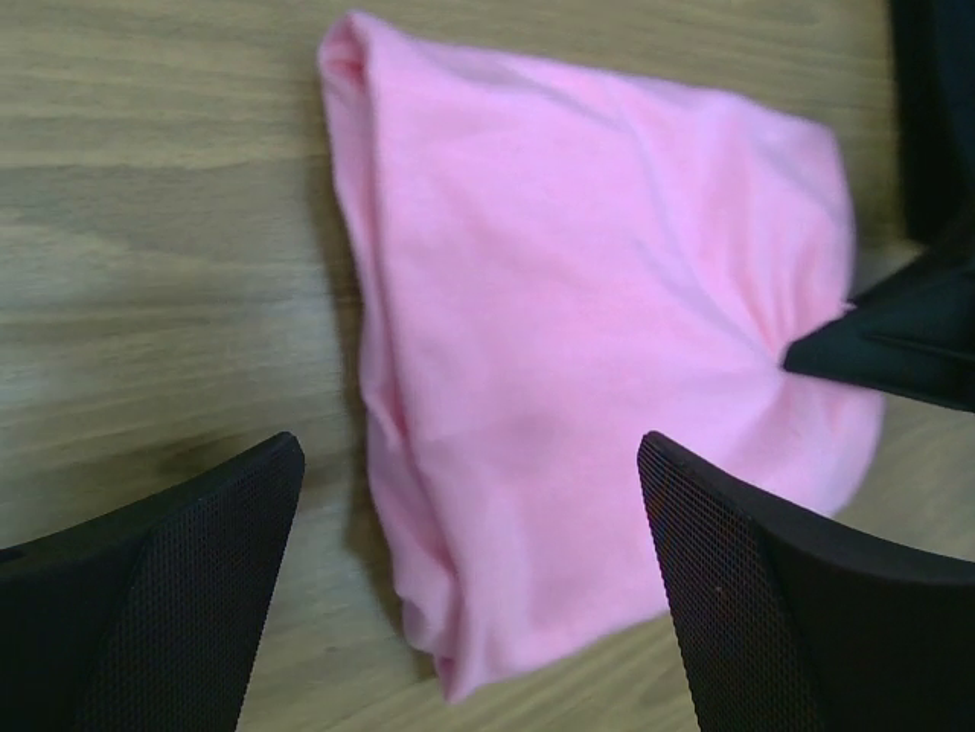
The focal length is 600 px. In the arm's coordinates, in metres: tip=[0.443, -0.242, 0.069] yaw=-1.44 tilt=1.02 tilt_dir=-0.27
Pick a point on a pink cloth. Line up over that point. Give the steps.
Pink cloth: at (597, 252)
Spot straight below the gripper: (411, 431)
Error right in the image ≈ 0.072 m
Error up in the image ≈ 0.061 m
Image right, in the arm's axes = (cos(yaw), sin(yaw)) = (cos(-1.44), sin(-1.44)) = (0.130, -0.991)
Image up, in the arm's axes = (-sin(yaw), cos(yaw)) = (0.991, 0.130)
Move = error right * image right + error up * image up = 0.072 * (0.130, -0.991) + 0.061 * (0.991, 0.130) = (0.070, -0.063) m
Target = tip + move = (0.443, -0.242) + (0.070, -0.063) = (0.513, -0.305) m
Distance to move = sqrt(0.070^2 + (-0.063)^2) = 0.094 m
Lined up before the move (within 0.02 m)? 0.094 >= 0.02, so no
